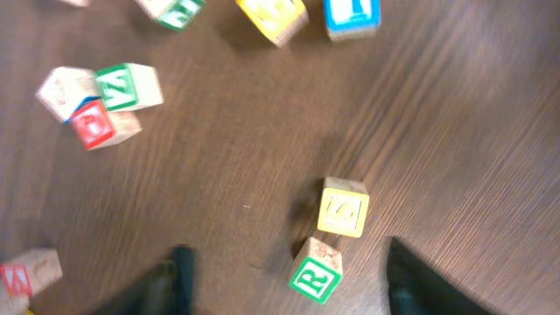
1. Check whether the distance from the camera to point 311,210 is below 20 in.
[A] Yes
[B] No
A
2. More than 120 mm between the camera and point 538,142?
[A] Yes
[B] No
A
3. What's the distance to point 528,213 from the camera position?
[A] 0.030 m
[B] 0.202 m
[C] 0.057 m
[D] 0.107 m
B
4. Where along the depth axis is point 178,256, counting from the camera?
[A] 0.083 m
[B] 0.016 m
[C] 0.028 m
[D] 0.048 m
A
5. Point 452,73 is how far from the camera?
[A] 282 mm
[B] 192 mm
B
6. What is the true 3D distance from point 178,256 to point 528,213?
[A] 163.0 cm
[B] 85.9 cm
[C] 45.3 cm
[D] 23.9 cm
D
